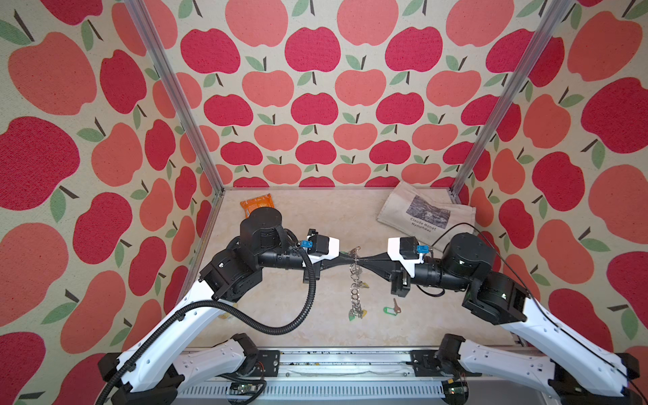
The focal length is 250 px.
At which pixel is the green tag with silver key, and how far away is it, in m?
(394, 311), 0.849 m
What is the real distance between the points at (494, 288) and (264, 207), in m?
0.430
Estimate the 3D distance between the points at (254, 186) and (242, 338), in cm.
78.5
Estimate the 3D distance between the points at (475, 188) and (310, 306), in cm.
107.2
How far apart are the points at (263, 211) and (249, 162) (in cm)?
81.5
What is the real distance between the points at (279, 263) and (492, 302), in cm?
37.6
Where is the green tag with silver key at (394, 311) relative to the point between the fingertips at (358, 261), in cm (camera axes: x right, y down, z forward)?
17.0, 24.0, 33.5
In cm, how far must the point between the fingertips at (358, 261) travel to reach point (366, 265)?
1.9
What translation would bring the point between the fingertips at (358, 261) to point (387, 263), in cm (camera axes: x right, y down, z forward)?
5.1, -0.3, -4.0
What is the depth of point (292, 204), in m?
1.183
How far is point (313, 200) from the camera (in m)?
1.197
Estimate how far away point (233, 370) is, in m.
0.621
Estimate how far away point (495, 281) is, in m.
0.439
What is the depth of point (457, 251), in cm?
40.2
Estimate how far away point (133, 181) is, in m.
0.713
